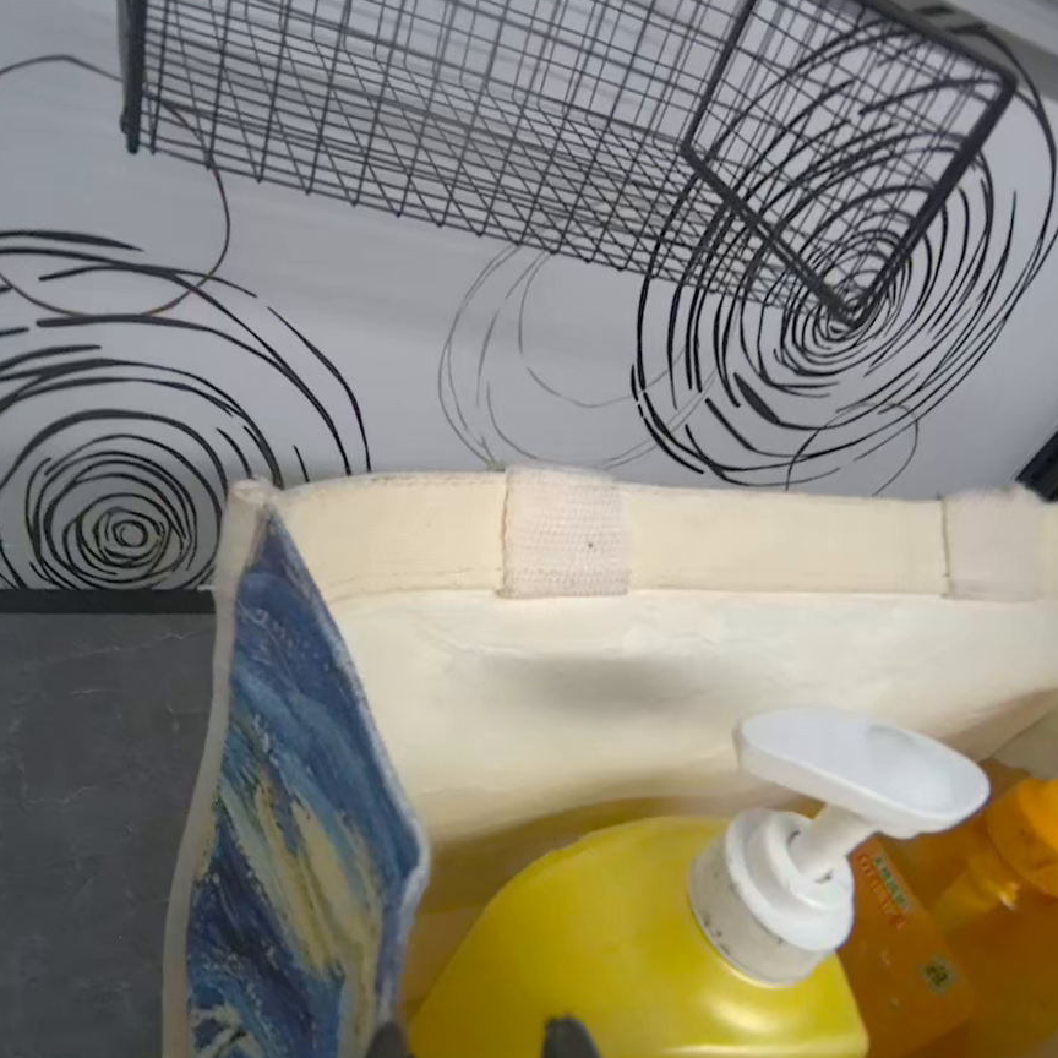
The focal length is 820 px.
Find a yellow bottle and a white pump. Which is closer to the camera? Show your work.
Yellow bottle: at (676, 926), depth ~ 20.9 cm
White pump: at (889, 778), depth ~ 16.7 cm
Compare the depths: 16.7 < 20.9
Closer to the camera: white pump
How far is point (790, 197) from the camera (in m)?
0.498
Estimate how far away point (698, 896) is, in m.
0.203
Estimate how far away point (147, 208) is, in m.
0.400
